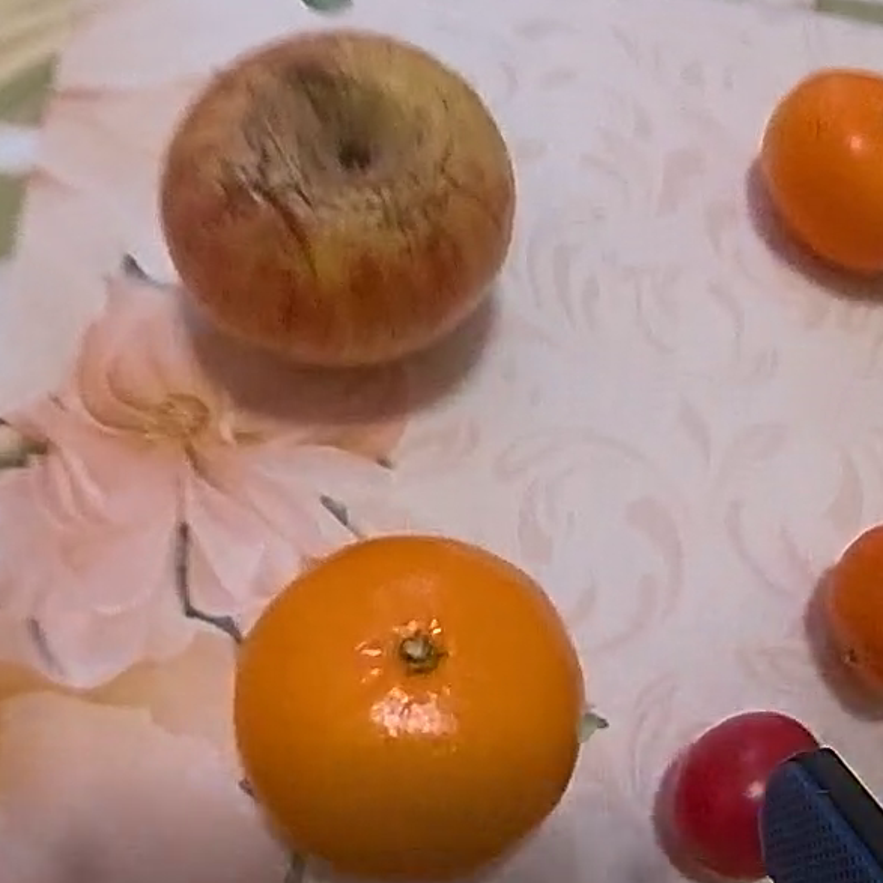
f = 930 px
From the camera's view, is the claim 'the reddish apple is not right of the red cherry-sized fruit @ column 727, row 817' mistaken?
[a] no
[b] yes
a
If the reddish apple were pushed sideways until it fit snugly against the red cherry-sized fruit @ column 727, row 817, which way would it travel in the photo, left or right?
[a] left
[b] right
b
